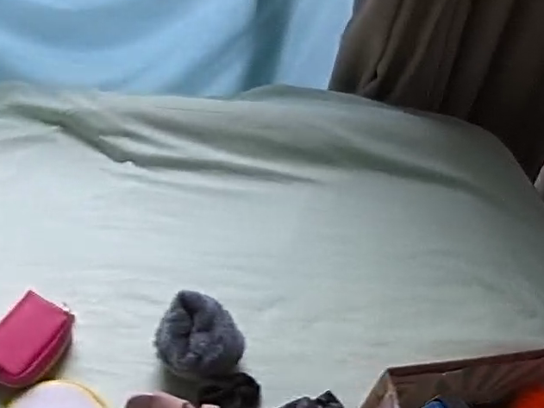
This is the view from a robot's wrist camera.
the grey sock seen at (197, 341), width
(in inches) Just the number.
3.4
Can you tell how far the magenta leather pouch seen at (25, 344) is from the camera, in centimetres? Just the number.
50.0
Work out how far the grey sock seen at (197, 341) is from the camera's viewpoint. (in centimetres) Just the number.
49.9
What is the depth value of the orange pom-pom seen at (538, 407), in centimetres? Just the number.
46.0
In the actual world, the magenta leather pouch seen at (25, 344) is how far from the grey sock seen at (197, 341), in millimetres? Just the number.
170
